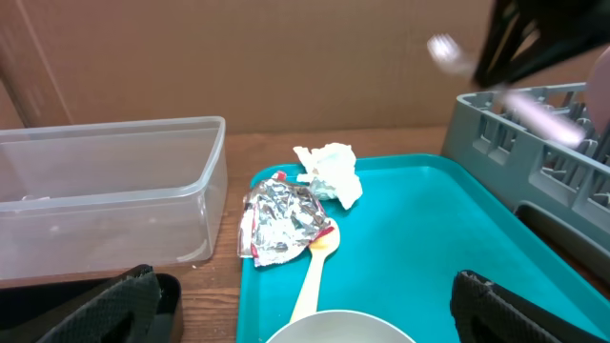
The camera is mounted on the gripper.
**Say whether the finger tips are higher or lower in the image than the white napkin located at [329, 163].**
In the image, the finger tips appear lower than the white napkin located at [329, 163].

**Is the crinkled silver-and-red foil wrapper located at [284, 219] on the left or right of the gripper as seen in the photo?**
Left, no doubt.

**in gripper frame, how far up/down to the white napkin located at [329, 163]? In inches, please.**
In gripper coordinates, the vertical correction needed to align with the white napkin located at [329, 163] is 3.4 in down.

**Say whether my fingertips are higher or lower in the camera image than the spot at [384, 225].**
The fingertips are lower in the camera image.

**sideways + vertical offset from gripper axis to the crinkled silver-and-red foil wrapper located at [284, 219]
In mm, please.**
The sideways and vertical offset from the gripper's axis to the crinkled silver-and-red foil wrapper located at [284, 219] is 22 mm left and 110 mm down.

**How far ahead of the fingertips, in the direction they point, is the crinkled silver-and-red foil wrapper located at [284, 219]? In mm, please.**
The crinkled silver-and-red foil wrapper located at [284, 219] is 193 mm ahead.

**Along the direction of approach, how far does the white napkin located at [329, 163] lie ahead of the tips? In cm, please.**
Around 28.1 cm to go.

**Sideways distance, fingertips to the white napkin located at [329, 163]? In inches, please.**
Something like 1.1 in right.

